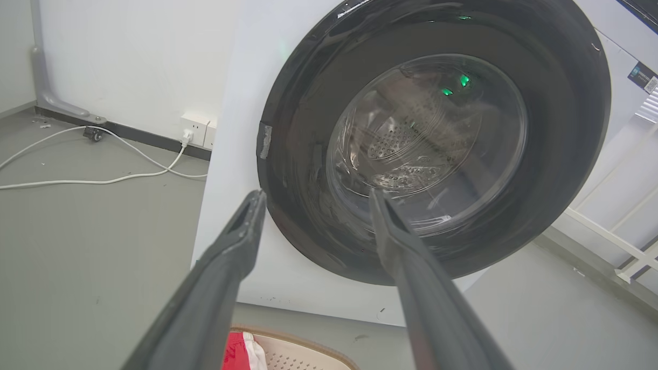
[request] How far away from the viewer does the surface at x=268, y=165 sit (cm)?
[reply] 36.3 cm
[request] does the surface at x=523, y=266 exceed 290 cm in distance from the camera
[reply] no
[request] closest to cam between the surface at x=429, y=236 and the surface at x=188, y=70?
[reply] the surface at x=429, y=236
[request] how far away is the surface at x=97, y=368 from the camera in this shot
Give it in cm.
[reply] 43.9 cm
[request] What's the range from the camera to the surface at x=132, y=243 (cm)?
[reply] 66.6 cm
[request] Quick one: depth of the surface at x=303, y=206 (cm)?
[reply] 41.5 cm
